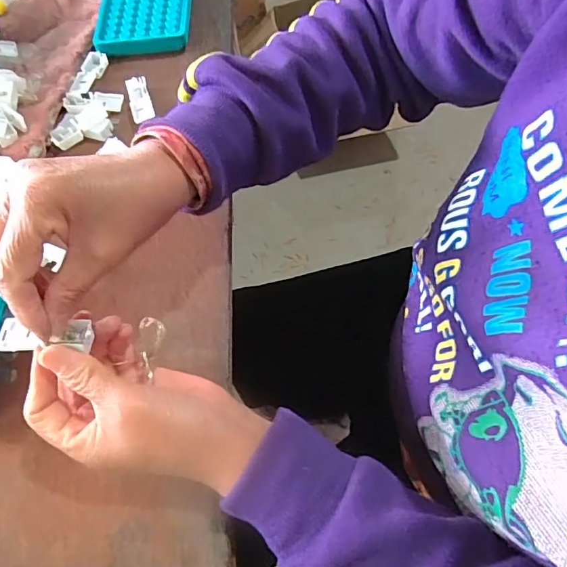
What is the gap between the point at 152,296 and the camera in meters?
0.348

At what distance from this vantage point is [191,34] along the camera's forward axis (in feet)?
1.610

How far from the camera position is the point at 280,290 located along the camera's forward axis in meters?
0.633

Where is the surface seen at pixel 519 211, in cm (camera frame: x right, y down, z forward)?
(11.8, -3.7, 25.5)

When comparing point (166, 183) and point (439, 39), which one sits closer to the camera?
point (166, 183)

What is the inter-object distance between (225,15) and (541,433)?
1.559 feet

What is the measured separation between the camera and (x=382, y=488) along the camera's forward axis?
0.272m

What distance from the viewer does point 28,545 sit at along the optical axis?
0.921 ft

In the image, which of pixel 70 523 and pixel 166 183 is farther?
pixel 70 523

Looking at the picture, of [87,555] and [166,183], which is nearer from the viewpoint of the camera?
[166,183]

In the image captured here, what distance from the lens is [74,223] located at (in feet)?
0.744

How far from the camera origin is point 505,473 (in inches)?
9.53

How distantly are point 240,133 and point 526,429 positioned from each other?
0.698 ft

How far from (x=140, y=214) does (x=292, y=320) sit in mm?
421

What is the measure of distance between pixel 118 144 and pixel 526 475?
363 mm

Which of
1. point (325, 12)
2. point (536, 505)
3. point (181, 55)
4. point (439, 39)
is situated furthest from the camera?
point (181, 55)

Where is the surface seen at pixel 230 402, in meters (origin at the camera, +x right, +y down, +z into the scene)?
(-0.033, 0.071, 0.288)

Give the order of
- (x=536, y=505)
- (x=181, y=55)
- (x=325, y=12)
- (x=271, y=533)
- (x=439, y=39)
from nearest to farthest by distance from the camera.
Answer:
1. (x=536, y=505)
2. (x=271, y=533)
3. (x=439, y=39)
4. (x=325, y=12)
5. (x=181, y=55)

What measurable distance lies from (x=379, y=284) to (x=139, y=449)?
443 mm

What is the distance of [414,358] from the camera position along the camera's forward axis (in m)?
0.345

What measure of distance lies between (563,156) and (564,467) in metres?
0.134

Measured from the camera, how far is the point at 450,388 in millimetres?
298

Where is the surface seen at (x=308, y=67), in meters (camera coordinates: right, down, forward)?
(0.015, -0.137, 0.300)
